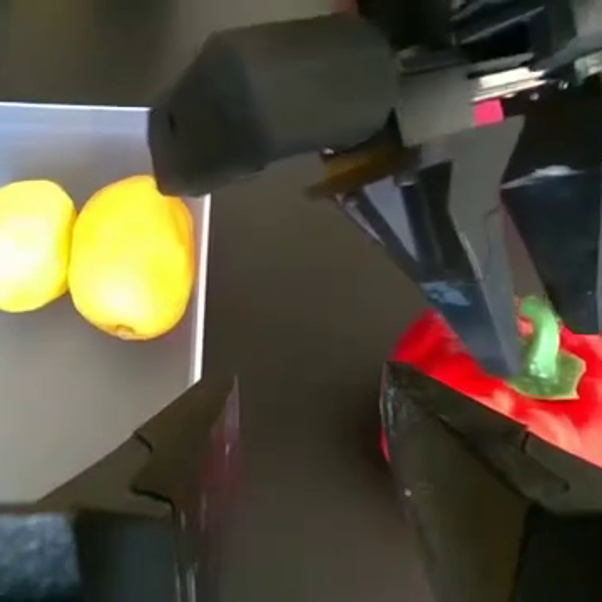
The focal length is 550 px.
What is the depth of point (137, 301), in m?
0.222
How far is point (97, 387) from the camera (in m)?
0.245
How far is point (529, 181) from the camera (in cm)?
18.0
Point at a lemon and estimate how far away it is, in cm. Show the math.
Pixel: (19, 219)
Opposite edges: (8, 311), (22, 182)
Apparent size = sqrt((22 - 8)^2 + (311 - 182)^2) = 130 px
Real size: about 5.8 cm
Depth = focal length * real size / apparent size = 550 * 5.8 / 130 = 24.5 cm
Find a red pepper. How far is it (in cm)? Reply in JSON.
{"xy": [564, 398], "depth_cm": 16.7}
